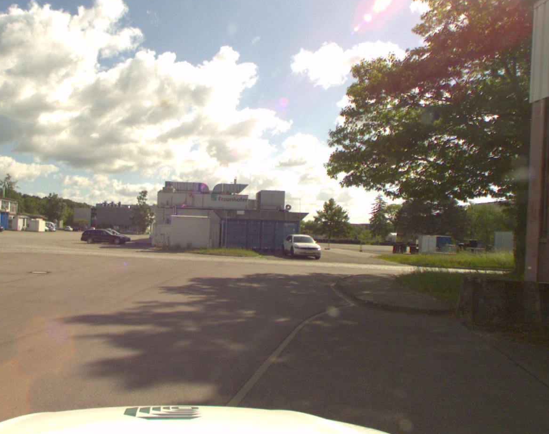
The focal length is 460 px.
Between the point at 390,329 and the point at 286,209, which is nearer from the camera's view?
the point at 390,329

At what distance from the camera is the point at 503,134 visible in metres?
15.5

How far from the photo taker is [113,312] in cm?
748

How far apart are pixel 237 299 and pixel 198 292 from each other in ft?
3.74

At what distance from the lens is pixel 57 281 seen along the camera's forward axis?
10723mm

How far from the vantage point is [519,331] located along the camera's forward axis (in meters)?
8.36

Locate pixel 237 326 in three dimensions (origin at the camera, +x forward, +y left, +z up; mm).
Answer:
(7465, 660, -1761)

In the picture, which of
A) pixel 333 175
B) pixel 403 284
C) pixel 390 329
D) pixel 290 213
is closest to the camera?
pixel 390 329

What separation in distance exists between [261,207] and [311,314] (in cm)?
3480

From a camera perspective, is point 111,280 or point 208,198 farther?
point 208,198

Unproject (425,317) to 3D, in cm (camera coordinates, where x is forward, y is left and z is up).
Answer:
(931, -258, -182)

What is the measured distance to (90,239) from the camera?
42787 mm

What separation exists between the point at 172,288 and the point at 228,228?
26.3m

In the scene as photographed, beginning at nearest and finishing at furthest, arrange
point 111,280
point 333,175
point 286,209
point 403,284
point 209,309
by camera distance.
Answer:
point 209,309
point 111,280
point 403,284
point 333,175
point 286,209

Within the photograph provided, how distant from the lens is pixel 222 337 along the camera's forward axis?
6.61 m

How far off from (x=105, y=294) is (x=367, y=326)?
5176mm

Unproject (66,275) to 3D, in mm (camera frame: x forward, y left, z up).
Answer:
(12138, 6000, -1655)

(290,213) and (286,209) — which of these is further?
(286,209)

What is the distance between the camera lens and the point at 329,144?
2023cm

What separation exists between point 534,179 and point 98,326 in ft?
26.4

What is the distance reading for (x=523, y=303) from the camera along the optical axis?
8977 millimetres

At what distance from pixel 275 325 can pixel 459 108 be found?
10.7 meters

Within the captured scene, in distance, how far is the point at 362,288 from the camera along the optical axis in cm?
1273
